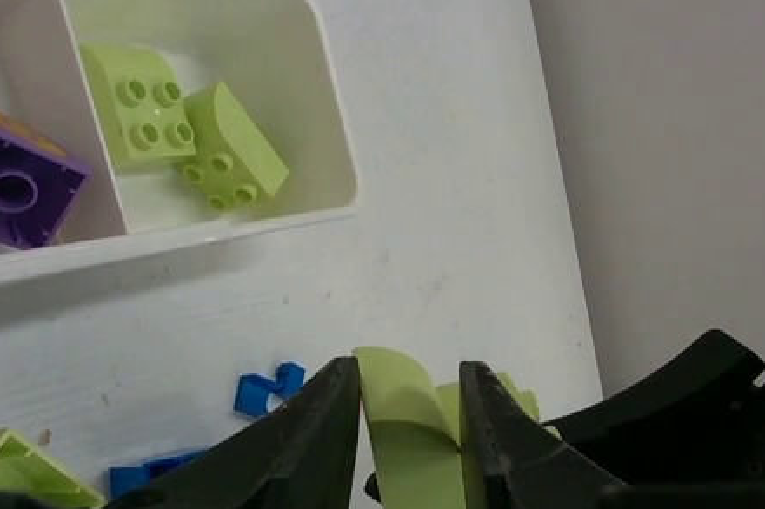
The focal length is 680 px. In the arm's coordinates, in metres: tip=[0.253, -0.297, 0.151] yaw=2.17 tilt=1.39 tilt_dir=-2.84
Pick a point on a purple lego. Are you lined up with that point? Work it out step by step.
Purple lego: pixel (7, 185)
Going straight down, the gripper lands at: (389, 378)
Gap right in the picture ≈ -0.041 m
Gap up in the picture ≈ 0.063 m
Picture right, in the arm's axes = (cos(yaw), sin(yaw)) = (cos(2.17), sin(2.17)) = (-0.564, 0.826)
Picture up, in the arm's axes = (-sin(yaw), cos(yaw)) = (-0.826, -0.564)
Move = gap right × picture right + gap up × picture up = -0.041 × (-0.564, 0.826) + 0.063 × (-0.826, -0.564) = (-0.029, -0.069) m
New position = tip + move = (0.253, -0.297) + (-0.029, -0.069) = (0.224, -0.366) m
Length of the move = √((-0.029)² + (-0.069)²) = 0.075 m
Lined up (within 0.02 m)? 0.075 ≥ 0.02, so no
